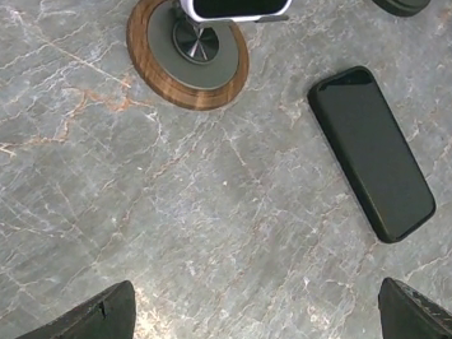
Question: To centre the phone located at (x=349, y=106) in the photo, should the phone be slid right or left, as seen from the camera?
Answer: left

Question: After a pan to centre the phone that goes twice as far as needed, on which side of centre does the phone end up, left or right?
Answer: left

